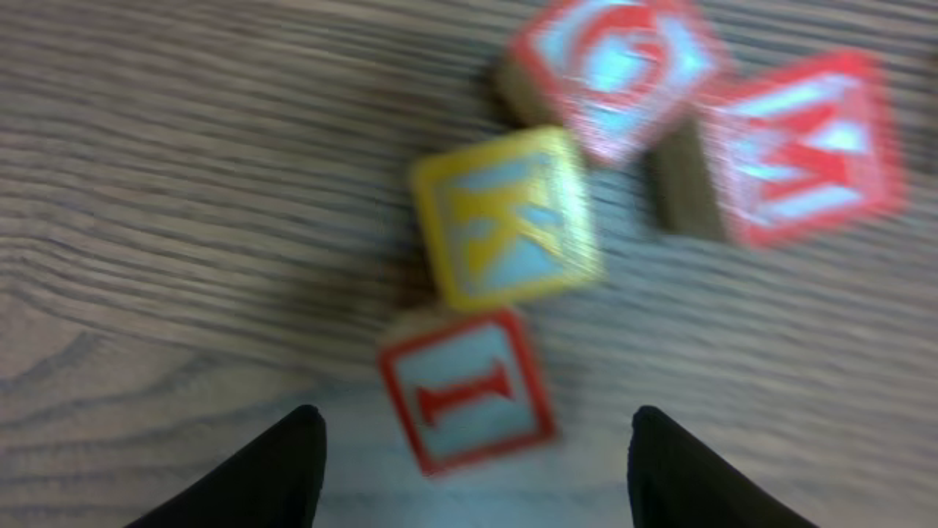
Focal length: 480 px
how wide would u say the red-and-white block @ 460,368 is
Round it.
3 cm.

